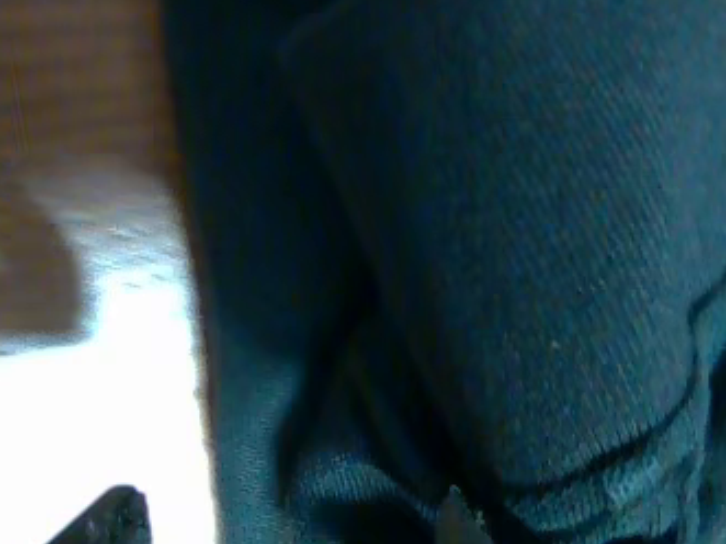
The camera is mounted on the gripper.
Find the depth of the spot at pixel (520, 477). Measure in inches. 4.5 inches
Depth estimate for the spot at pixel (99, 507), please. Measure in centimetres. 8.0 centimetres
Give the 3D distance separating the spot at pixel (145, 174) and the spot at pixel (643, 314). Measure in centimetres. 8.2 centimetres
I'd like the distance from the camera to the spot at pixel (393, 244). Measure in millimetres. 114 millimetres
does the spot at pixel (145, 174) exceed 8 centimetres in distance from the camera yes
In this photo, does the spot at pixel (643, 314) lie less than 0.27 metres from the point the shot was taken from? yes
